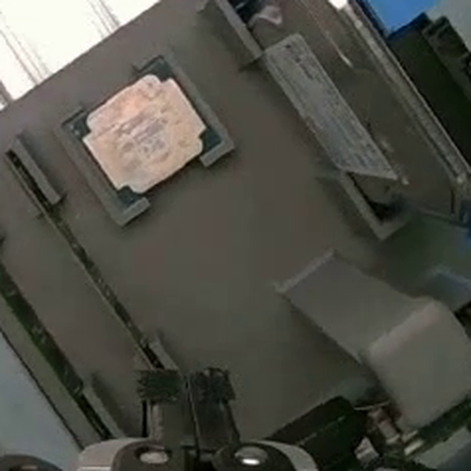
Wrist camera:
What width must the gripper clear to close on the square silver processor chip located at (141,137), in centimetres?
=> 5.2 centimetres
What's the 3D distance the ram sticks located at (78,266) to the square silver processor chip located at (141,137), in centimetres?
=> 6.7 centimetres
